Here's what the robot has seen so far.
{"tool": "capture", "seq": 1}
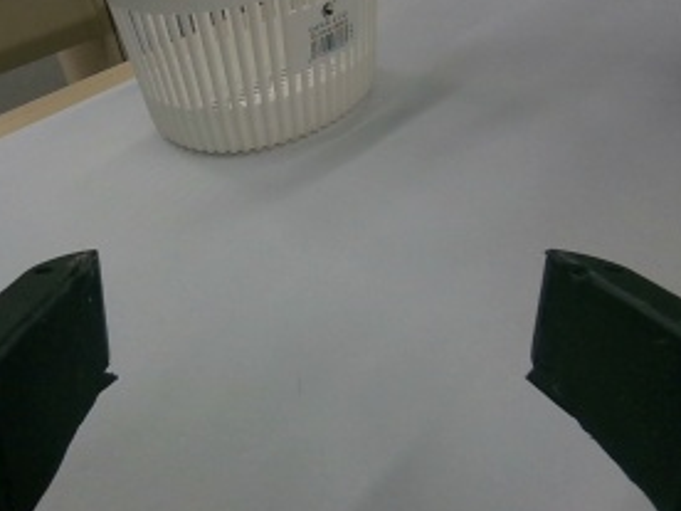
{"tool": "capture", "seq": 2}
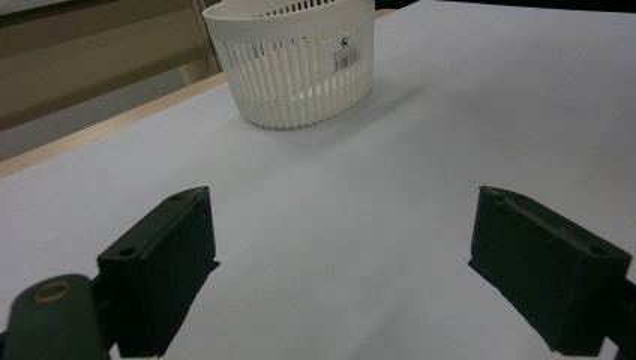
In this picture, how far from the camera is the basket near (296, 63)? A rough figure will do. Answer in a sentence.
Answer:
The basket near (296, 63) sits about 0.28 meters away.
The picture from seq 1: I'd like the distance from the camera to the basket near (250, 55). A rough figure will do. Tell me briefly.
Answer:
Approximately 0.27 meters.
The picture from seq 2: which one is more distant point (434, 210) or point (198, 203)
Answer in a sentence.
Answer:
That would be point (434, 210).
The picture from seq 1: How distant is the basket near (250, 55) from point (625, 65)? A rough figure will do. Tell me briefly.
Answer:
Somewhere around 0.26 meters.
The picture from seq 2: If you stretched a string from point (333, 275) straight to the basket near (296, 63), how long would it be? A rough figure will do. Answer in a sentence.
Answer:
They're about 0.18 meters apart.
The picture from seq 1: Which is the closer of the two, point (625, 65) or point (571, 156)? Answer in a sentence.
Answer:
It's point (571, 156).
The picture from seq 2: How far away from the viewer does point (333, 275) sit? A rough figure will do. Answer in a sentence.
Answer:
I'd say 0.19 meters.
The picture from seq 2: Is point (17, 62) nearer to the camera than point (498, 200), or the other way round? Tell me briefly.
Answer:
Point (498, 200), I think.
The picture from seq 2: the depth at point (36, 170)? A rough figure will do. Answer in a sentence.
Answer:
I'd say 0.31 meters.
